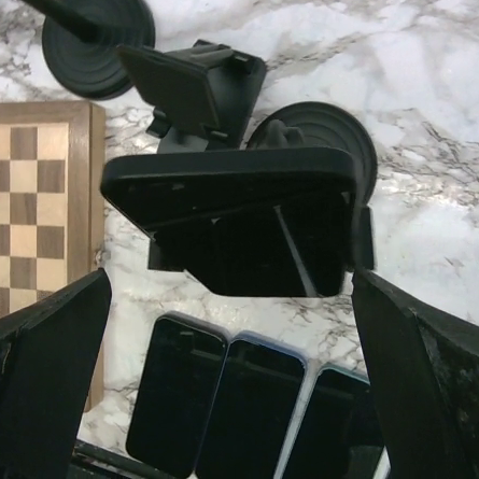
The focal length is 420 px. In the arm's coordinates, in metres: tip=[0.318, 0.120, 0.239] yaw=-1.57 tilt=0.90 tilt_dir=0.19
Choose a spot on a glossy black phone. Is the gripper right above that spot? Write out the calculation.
Glossy black phone: pixel (338, 440)
Spot straight below the gripper: (243, 272)
Offset right in the picture ≈ 0.031 m
Offset up in the picture ≈ -0.164 m
Picture right, in the arm's axes = (cos(yaw), sin(yaw)) = (cos(-1.57), sin(-1.57)) = (0.001, -1.000)
Picture up, in the arm's axes = (-sin(yaw), cos(yaw)) = (1.000, 0.001)
Move = offset right × picture right + offset up × picture up = 0.031 × (0.001, -1.000) + (-0.164) × (1.000, 0.001) = (-0.164, -0.031) m
Target = tip + move = (0.318, 0.120) + (-0.164, -0.031) = (0.154, 0.089) m
Length of the move = √((-0.164)² + (-0.031)²) = 0.167 m
Lined up (within 0.02 m)? 0.167 ≥ 0.02, so no
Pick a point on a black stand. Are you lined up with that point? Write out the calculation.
Black stand: pixel (97, 15)
Spot straight below the gripper: (243, 272)
Offset right in the picture ≈ -0.179 m
Offset up in the picture ≈ 0.212 m
Picture right, in the arm's axes = (cos(yaw), sin(yaw)) = (cos(-1.57), sin(-1.57)) = (0.001, -1.000)
Picture up, in the arm's axes = (-sin(yaw), cos(yaw)) = (1.000, 0.001)
Move = offset right × picture right + offset up × picture up = -0.179 × (0.001, -1.000) + 0.212 × (1.000, 0.001) = (0.212, 0.179) m
Target = tip + move = (0.318, 0.120) + (0.212, 0.179) = (0.530, 0.299) m
Length of the move = √(0.212² + 0.179²) = 0.277 m
Lined up (within 0.02 m)? 0.277 ≥ 0.02, so no
